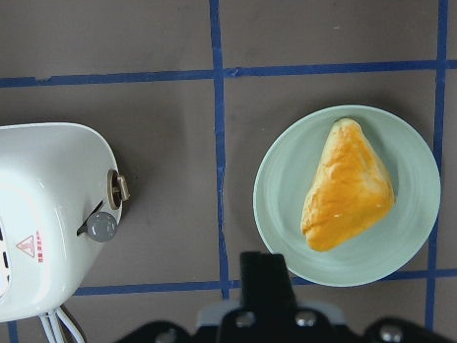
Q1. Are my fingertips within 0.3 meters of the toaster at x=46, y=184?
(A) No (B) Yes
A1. B

